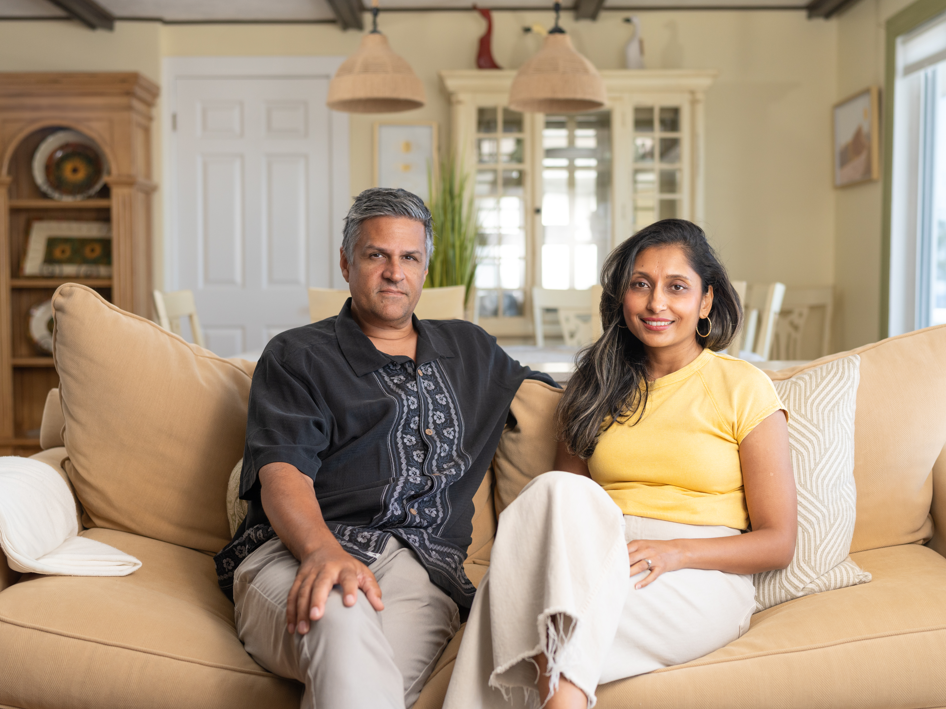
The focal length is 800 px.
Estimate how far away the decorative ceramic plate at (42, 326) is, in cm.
455.9
